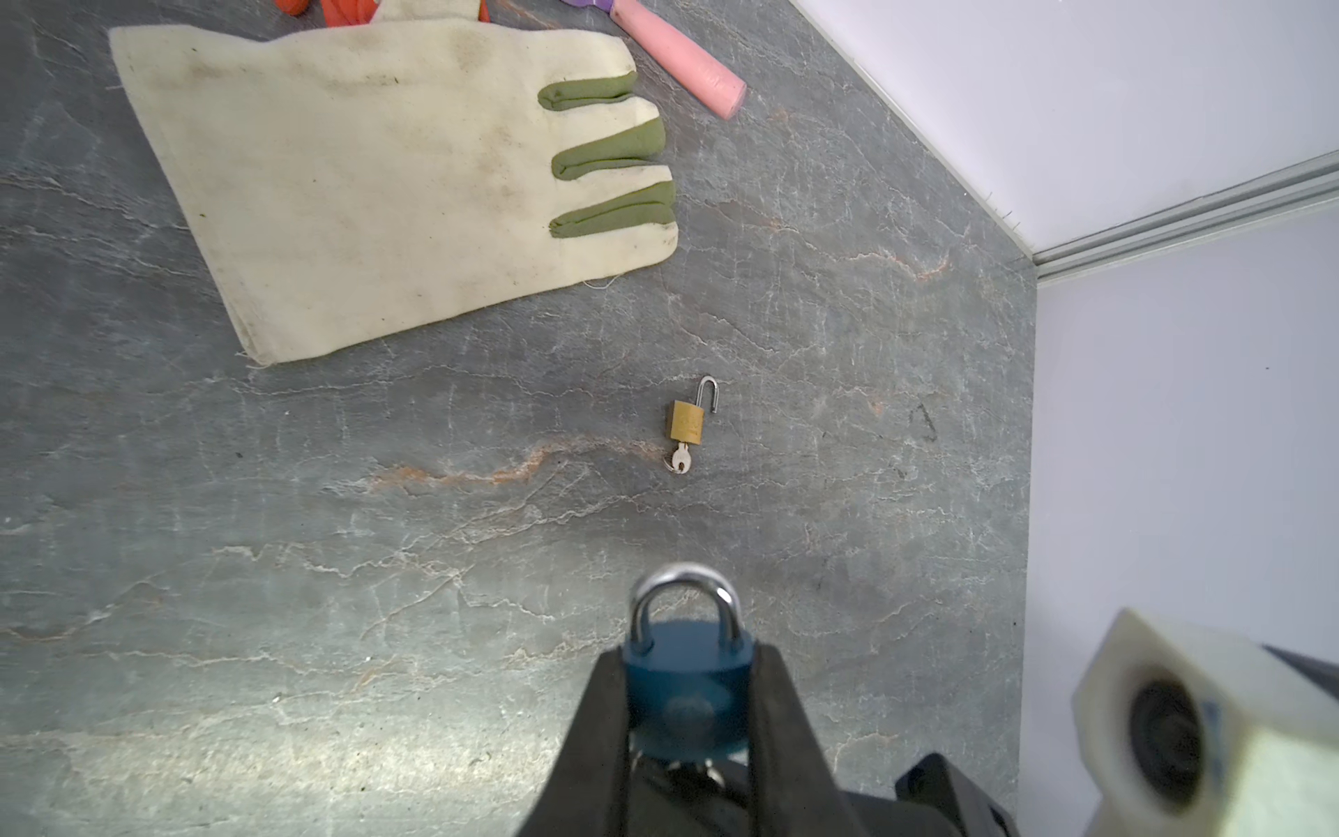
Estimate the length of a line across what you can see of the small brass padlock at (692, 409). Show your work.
True size ≈ 6.9 cm
Edge pixels: (666, 465), (709, 375)
Size in the image = sqrt((709 - 666)^2 + (465 - 375)^2) = 100 px
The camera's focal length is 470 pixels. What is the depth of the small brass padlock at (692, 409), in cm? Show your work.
Depth = focal length * true size / size in the image = 470 * 6.9 / 100 = 32.4 cm
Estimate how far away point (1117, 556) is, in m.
0.52
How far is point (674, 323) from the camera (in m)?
0.33
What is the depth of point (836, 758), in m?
0.37
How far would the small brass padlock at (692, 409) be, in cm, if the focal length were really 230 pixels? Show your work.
Depth = focal length * true size / size in the image = 230 * 6.9 / 100 = 15.9 cm
